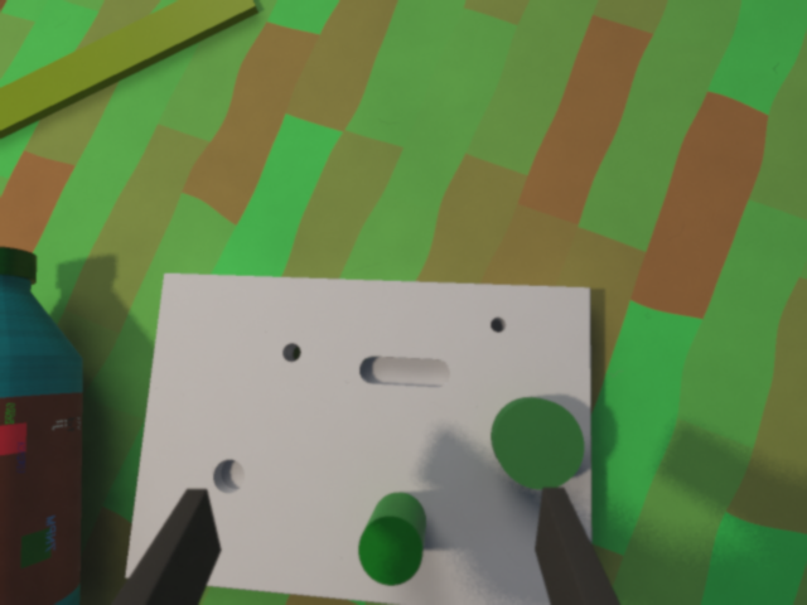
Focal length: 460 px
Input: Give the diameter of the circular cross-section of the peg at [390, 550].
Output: 2.4 cm.
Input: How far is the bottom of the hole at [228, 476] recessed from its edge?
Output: 0.8 cm.
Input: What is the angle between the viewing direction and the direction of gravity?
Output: 10 deg.
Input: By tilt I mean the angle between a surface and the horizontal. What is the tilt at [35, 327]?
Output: 82 deg.
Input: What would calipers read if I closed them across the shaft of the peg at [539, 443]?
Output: 3.6 cm.
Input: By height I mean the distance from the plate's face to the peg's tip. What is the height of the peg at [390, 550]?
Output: 3.5 cm.
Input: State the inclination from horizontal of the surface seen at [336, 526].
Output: 0 deg.
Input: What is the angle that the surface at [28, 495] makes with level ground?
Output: 69 deg.
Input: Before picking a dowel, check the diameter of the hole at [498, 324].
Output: 0.7 cm.
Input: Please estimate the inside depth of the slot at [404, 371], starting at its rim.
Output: 0.8 cm.
